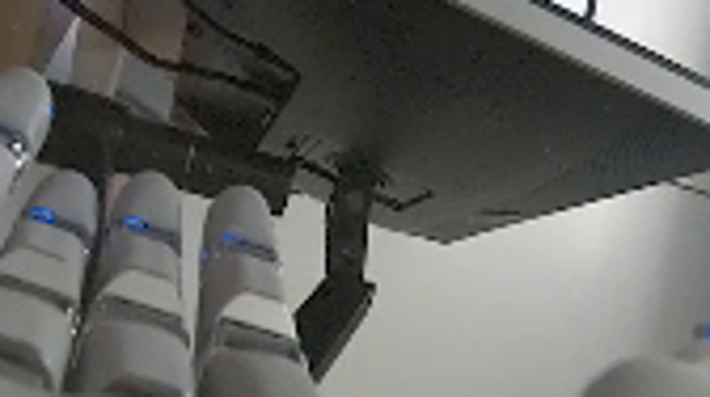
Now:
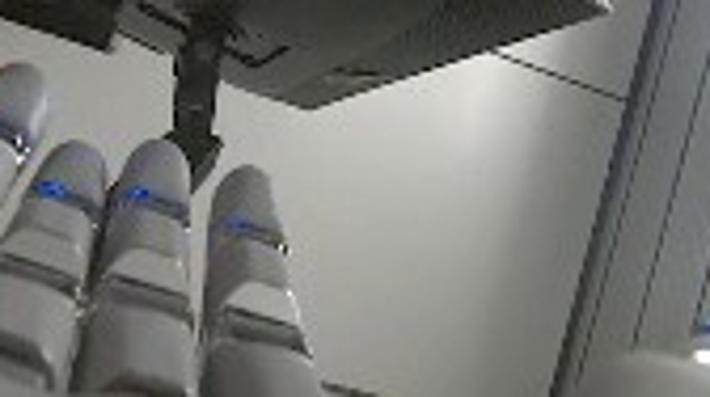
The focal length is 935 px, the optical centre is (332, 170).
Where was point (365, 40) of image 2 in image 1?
[510, 183]
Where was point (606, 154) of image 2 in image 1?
out of view
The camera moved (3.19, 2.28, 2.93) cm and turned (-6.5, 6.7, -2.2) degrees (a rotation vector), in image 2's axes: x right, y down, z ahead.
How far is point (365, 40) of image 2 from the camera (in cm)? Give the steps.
Same point in image 1: (510, 183)
Lens distortion: small, but non-square pixels can throw off triangulation
Estimated depth: about 72.9 cm
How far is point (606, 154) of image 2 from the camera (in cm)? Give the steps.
Same point in image 1: out of view, so can't triangulate
Estimated depth: about 246.3 cm
